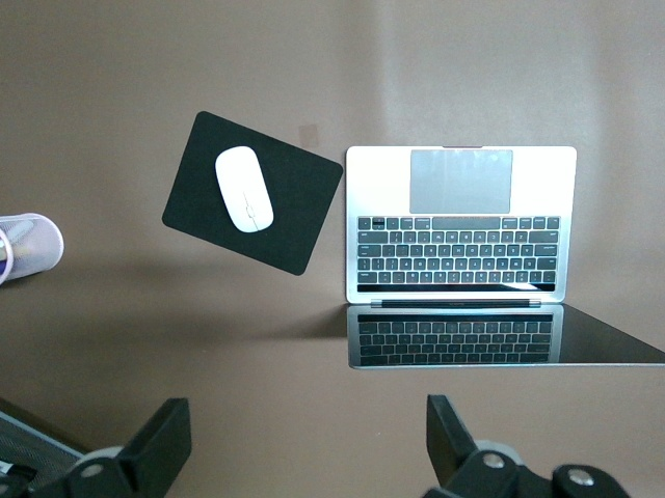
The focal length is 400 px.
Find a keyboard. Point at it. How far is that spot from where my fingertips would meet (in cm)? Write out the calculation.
Where the fingertips would meet: at (310, 405), depth ≈ 16.4 cm
Keyboard: at (430, 251), depth ≈ 54.5 cm
Ahead = object depth − fingertip depth = 54.5 − 16.4 = 38.1 cm
Right of the fingertips ≈ 13.9 cm
Down from the fingertips ≈ -6.5 cm
Total distance = √(ahead² + right² + down²) = √(38.1² + 13.9² + (-6.5)²) = 41.1 cm
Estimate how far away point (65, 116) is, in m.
0.53
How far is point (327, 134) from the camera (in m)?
0.53
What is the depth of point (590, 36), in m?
0.51
